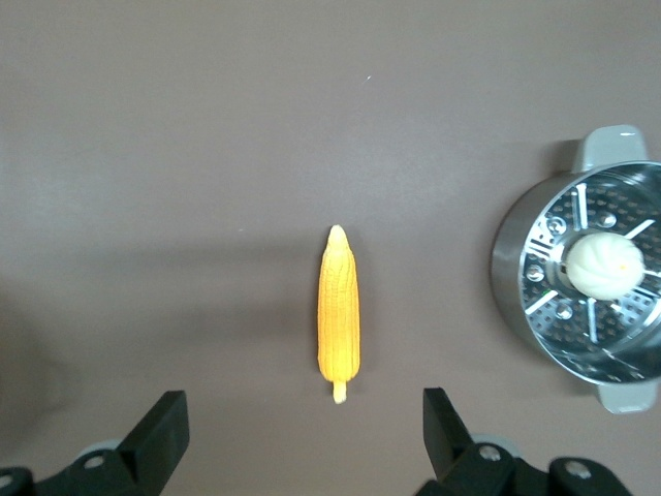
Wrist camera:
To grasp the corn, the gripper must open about 46 mm.
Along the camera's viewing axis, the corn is 449 mm out.
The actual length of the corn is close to 211 mm.
